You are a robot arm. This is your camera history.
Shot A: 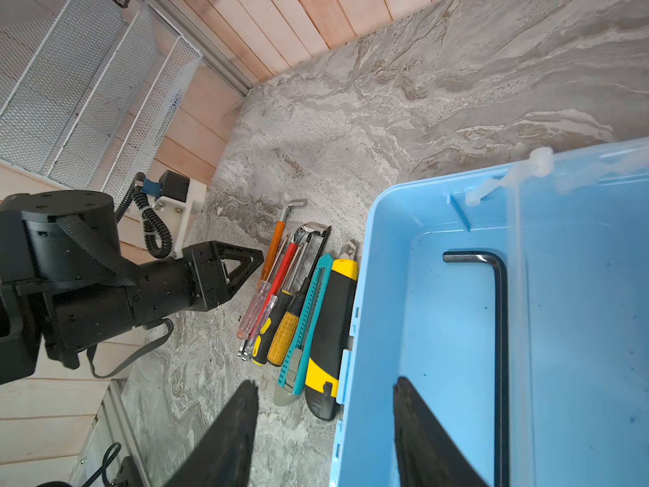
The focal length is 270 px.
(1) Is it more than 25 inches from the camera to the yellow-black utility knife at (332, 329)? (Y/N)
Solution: N
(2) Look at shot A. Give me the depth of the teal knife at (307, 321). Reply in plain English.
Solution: Approximately 12.0 inches.
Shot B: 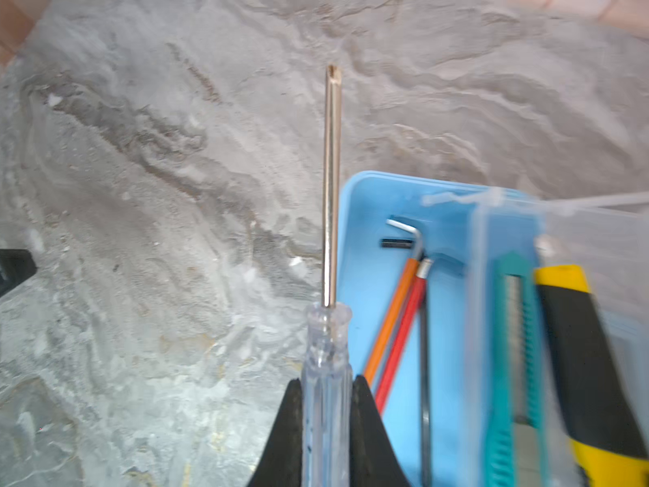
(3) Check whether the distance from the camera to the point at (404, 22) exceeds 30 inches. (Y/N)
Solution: N
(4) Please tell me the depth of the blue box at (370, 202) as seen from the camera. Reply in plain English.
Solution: Somewhere near 10.6 inches.
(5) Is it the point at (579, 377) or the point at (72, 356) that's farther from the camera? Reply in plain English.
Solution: The point at (72, 356) is more distant.
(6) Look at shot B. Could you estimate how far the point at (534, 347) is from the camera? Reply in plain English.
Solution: That's 7.1 inches.
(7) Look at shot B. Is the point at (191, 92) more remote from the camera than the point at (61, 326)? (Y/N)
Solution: Y
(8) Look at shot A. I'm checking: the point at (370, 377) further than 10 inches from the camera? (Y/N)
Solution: N
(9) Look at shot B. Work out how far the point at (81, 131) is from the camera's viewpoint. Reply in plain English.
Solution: Depth: 13.3 inches.
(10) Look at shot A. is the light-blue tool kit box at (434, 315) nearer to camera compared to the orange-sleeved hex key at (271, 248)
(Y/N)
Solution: Y
